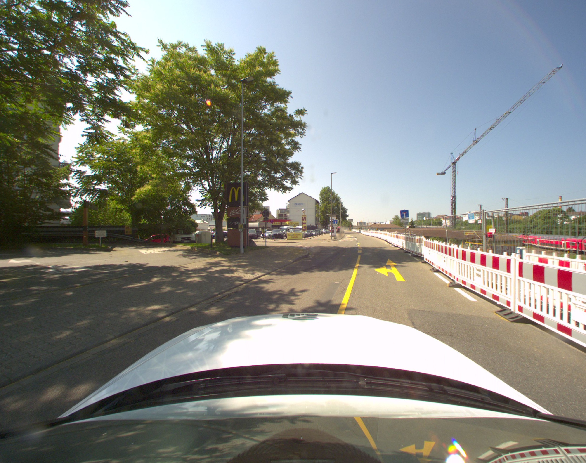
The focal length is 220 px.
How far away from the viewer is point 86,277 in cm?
663

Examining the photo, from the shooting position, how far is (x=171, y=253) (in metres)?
12.9

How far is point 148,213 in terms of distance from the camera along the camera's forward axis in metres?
18.8

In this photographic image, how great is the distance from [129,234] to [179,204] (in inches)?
207

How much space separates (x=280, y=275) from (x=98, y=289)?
4.97m

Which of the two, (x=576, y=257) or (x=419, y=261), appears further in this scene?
(x=576, y=257)

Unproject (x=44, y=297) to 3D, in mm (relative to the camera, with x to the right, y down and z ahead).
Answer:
(-5539, 1454, 4804)

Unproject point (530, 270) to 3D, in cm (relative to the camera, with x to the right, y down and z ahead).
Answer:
(373, 64, 350)

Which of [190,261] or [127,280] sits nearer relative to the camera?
[127,280]

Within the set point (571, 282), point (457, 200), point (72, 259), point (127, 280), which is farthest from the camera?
point (457, 200)

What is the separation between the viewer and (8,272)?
755cm

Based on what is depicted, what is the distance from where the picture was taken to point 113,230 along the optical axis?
20674 mm

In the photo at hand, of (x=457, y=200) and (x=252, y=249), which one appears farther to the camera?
(x=457, y=200)

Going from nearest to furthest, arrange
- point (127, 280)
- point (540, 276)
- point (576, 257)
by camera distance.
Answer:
1. point (540, 276)
2. point (127, 280)
3. point (576, 257)

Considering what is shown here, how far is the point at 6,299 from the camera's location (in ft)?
14.9

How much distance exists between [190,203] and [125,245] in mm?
6824

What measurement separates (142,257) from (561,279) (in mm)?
14222

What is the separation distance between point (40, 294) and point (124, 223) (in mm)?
24421

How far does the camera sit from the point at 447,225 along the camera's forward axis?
8.85 metres

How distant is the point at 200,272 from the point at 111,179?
20033mm

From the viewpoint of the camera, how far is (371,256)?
12.1m

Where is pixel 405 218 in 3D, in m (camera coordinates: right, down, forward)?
(8.47, -0.94, 17.13)

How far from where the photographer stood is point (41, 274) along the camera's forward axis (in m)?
7.14
